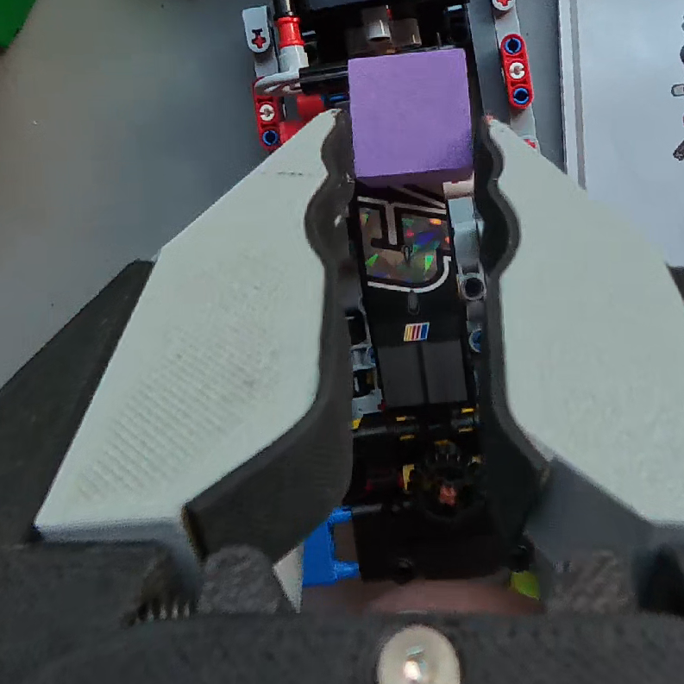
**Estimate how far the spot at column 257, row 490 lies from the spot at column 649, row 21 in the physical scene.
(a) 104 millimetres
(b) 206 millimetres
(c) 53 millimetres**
b

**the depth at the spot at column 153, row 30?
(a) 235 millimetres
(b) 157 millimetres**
a

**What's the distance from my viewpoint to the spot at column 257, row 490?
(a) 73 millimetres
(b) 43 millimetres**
a

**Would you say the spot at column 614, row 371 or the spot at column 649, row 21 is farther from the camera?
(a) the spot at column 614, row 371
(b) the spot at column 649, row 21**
b

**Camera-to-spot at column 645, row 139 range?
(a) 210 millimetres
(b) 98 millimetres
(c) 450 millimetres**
a

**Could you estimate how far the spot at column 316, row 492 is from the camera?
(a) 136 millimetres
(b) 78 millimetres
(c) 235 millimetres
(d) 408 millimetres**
b

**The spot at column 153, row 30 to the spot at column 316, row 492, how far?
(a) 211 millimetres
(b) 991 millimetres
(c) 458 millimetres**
a

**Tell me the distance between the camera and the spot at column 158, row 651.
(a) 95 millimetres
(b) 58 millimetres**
b

